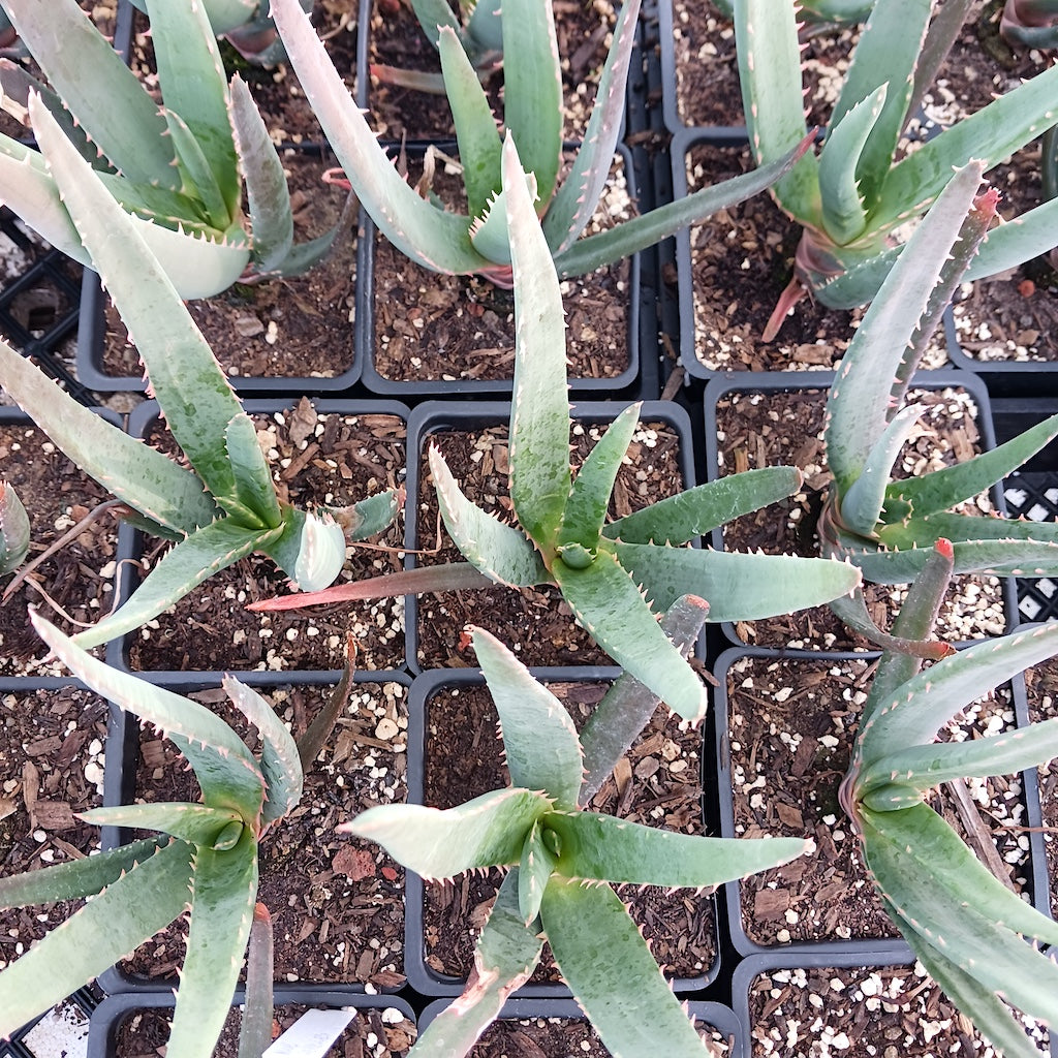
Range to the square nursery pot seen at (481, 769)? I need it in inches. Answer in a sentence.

The depth of the square nursery pot seen at (481, 769) is 16 inches.

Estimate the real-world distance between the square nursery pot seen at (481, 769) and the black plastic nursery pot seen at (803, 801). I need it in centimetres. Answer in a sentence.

The actual distance between the square nursery pot seen at (481, 769) and the black plastic nursery pot seen at (803, 801) is close to 11 centimetres.

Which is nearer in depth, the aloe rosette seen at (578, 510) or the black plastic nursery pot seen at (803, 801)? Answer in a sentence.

Looking at the aloe rosette seen at (578, 510) and the black plastic nursery pot seen at (803, 801), what sits nearer the lens is the aloe rosette.

